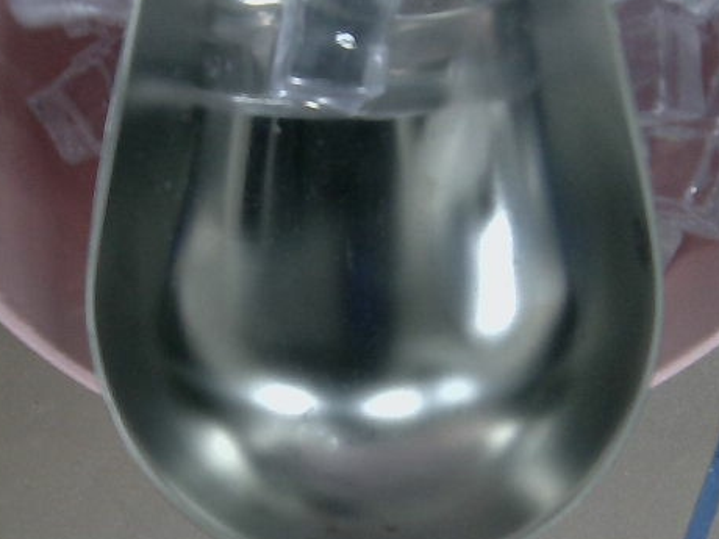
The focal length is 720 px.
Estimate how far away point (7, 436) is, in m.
0.244
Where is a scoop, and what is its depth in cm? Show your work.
Position in the image: (374, 341)
Edge pixels: (91, 324), (655, 324)
Size in pixels = 655 - 91 = 564 px
Real size: about 10.8 cm
Depth = focal length * real size / size in pixels = 720 * 10.8 / 564 = 13.8 cm
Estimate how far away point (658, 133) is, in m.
0.164
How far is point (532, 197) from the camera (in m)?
0.151
